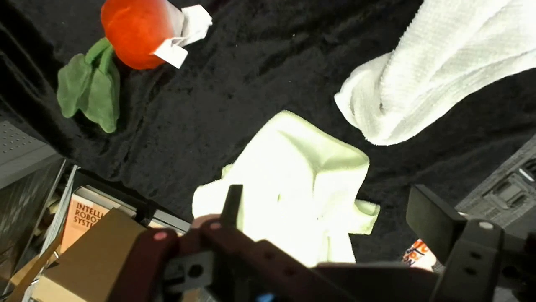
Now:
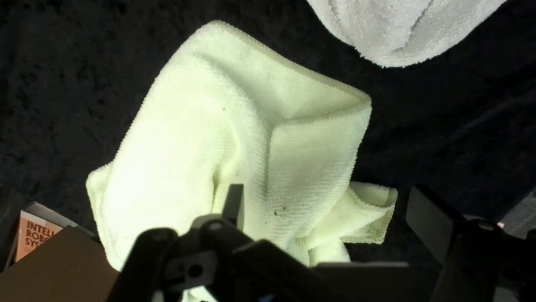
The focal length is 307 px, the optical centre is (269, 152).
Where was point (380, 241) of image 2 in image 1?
[368, 233]
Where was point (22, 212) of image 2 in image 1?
[73, 195]
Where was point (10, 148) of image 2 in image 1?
[141, 167]
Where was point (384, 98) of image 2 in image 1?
[375, 156]
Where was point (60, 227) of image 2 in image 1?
[106, 209]
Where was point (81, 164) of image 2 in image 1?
[188, 180]
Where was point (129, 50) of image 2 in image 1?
[230, 118]
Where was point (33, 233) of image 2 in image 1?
[81, 212]
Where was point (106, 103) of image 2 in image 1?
[211, 146]
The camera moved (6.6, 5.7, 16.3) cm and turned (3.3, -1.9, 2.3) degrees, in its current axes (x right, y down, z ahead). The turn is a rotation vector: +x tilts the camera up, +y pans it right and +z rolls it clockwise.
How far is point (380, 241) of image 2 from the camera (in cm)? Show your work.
In image 1: (368, 233)
Lens distortion: small
Corrected for the turn = (368, 233) rotated by (-3.3, 1.9, -2.3) degrees = (385, 249)
Shift in y = 249 - 241 = 8 px, too small to triangulate
Depth: about 22.6 cm
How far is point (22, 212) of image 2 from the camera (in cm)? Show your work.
In image 1: (73, 195)
Lens distortion: small
Corrected for the turn = (73, 195) rotated by (-3.3, 1.9, -2.3) degrees = (87, 220)
Shift in x = 87 - 22 = 65 px
Pixels from centre = 87 - 269 = -182 px
Depth = (focal length * move right - pixels from centre * move ahead) / shift = (307 * 6.6 - (-182) * 16.3) / 65 = (2026.2 - (-2966.6)) / 65 = 4992.8 / 65 = 76.8 cm
